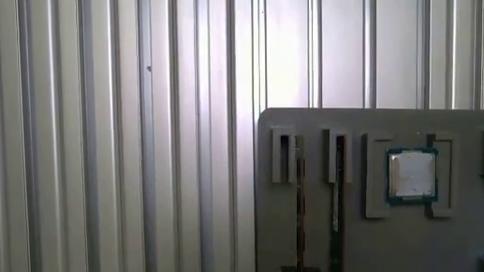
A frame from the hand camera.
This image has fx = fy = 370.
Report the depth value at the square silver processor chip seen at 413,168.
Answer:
approx. 24.6 cm
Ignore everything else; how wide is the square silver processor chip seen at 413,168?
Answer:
approx. 3.3 cm
